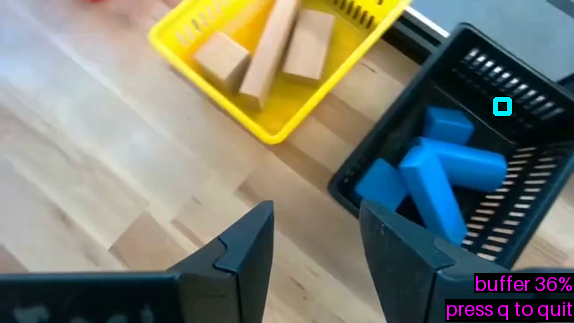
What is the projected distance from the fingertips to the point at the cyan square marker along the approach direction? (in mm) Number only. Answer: 127
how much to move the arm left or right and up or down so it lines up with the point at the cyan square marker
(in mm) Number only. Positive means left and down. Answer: -153, -18
